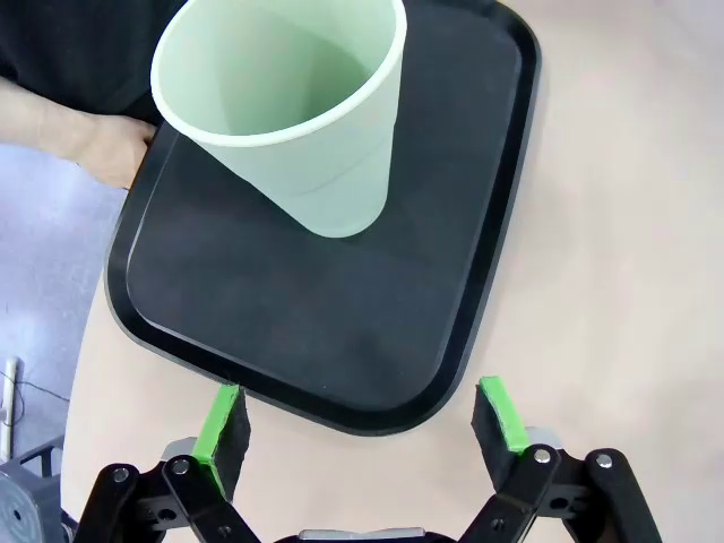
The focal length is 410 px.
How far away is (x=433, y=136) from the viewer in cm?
26.6

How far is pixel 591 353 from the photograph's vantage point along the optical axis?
23.9 cm

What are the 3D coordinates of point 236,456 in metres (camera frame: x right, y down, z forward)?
(-0.038, 0.054, 0.112)

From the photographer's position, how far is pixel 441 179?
0.262 m

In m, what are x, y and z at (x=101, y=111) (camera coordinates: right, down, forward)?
(-0.261, -0.168, 0.330)

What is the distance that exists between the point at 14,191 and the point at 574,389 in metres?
2.045

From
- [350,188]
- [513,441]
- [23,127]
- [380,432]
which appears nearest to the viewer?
[513,441]

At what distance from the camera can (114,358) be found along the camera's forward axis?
0.892ft

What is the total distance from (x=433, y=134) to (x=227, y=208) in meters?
0.152

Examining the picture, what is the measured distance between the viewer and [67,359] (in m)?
1.174

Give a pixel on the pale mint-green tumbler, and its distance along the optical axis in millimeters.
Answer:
[295,113], 211 millimeters

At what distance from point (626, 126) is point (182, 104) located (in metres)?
0.306

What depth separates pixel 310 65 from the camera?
178mm

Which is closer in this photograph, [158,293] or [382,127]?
[382,127]

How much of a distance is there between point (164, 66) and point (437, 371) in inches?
8.50

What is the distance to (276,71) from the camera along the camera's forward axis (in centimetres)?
17.5

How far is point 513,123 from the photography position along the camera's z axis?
261 millimetres
